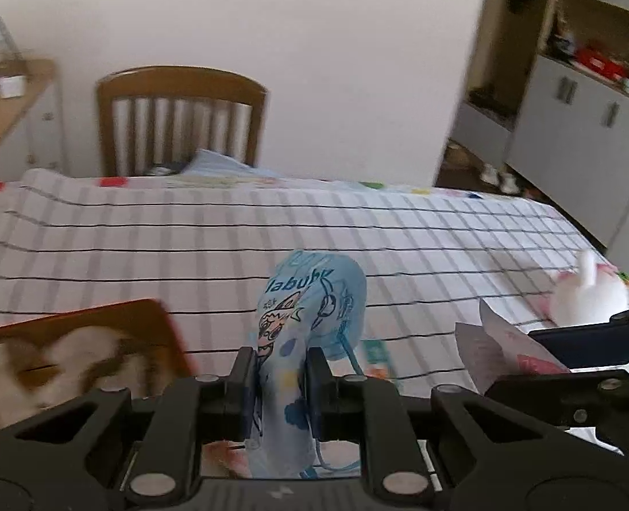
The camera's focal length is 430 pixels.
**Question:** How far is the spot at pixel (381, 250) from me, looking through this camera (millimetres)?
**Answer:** Approximately 525 mm.

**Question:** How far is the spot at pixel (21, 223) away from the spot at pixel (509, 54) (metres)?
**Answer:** Approximately 3.218 m.

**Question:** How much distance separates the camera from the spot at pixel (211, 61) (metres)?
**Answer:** Approximately 1.079 m.

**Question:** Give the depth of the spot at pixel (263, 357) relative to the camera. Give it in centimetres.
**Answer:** Approximately 13.6 cm.

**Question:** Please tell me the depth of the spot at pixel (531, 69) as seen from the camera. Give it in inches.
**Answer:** Approximately 91.6 in.

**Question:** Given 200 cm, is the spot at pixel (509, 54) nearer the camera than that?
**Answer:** No.

